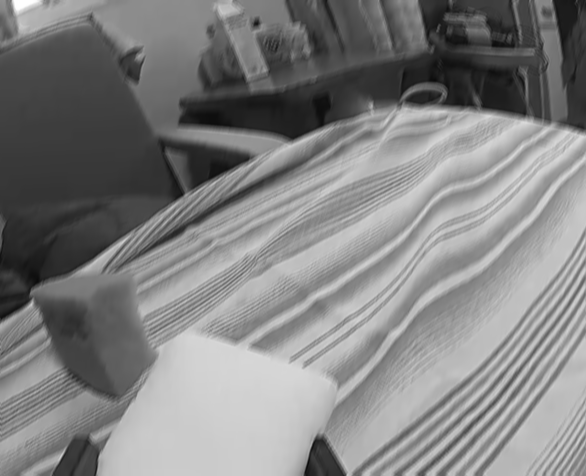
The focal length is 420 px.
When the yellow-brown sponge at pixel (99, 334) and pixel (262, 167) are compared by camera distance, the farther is pixel (262, 167).
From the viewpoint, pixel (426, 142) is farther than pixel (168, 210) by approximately 58 mm.
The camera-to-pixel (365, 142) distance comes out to 435 mm.
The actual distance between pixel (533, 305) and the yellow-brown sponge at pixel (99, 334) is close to 221 mm.
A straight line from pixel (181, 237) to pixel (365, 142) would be 221 mm long.
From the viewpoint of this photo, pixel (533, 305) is 186 mm away.
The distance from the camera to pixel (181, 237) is 340 mm.
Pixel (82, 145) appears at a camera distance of 784 mm.
